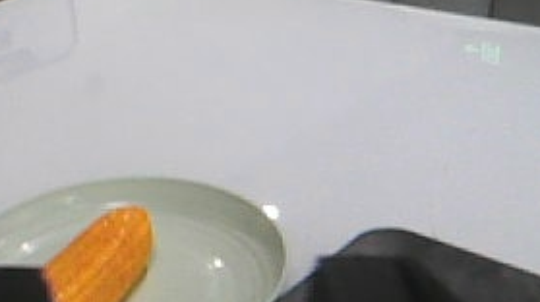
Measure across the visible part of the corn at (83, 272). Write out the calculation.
Real size: about 4.3 cm
Endpoints: (58, 254), (122, 300)
Size in pixels = sqrt((122 - 58)^2 + (300 - 254)^2) = 79 px
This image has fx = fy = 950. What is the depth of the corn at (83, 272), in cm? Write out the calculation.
Distance from the camera = focal length * real size / size in pixels = 950 * 4.3 / 79 = 51.7 cm
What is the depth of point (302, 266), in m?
0.569
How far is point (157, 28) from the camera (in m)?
1.008
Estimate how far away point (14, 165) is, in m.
0.729
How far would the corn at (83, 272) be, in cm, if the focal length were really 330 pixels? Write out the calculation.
Distance from the camera = focal length * real size / size in pixels = 330 * 4.3 / 79 = 18.0 cm
